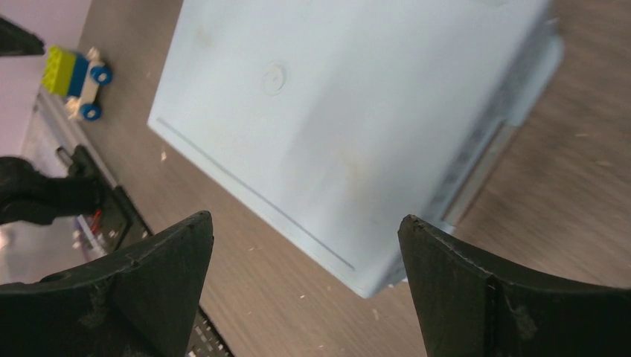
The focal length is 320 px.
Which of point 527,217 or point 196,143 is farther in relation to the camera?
point 196,143

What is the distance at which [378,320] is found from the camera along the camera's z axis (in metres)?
0.279

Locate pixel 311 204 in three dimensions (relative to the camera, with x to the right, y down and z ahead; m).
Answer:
(0.000, 0.014, 0.213)

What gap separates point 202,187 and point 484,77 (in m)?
0.327

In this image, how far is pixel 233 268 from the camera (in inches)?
14.57

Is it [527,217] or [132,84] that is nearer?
[527,217]

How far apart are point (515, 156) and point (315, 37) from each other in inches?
6.34

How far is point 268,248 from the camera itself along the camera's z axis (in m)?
0.342

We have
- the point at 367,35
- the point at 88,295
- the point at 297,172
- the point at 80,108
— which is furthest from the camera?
the point at 80,108

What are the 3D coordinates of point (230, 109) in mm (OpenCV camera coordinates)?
(-64, -57, 251)

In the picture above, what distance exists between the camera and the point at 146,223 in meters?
0.458

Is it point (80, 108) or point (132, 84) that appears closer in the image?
point (132, 84)

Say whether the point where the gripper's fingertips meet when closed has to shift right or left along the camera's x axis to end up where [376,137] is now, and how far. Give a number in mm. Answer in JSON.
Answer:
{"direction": "right", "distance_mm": 41}

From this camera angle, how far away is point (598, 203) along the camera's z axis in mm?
201

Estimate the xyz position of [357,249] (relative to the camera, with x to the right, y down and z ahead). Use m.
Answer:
(0.028, 0.041, 0.196)

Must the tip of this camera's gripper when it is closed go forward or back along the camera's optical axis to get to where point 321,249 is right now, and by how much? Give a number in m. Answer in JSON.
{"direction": "forward", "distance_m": 0.060}

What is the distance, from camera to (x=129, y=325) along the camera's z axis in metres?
0.081

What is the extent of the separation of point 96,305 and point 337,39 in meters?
0.189

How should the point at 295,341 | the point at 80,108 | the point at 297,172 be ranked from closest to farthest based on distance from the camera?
the point at 297,172 < the point at 295,341 < the point at 80,108

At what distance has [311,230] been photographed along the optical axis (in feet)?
0.700

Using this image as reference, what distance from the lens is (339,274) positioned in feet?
0.668

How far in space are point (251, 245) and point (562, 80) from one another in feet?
0.999

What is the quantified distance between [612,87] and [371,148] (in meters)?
0.155

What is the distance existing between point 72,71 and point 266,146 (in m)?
0.424

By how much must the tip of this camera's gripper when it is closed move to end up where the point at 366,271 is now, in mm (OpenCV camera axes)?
(36, 35, 44)

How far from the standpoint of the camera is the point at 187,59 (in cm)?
27.8

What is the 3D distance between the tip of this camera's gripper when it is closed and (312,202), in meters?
0.063
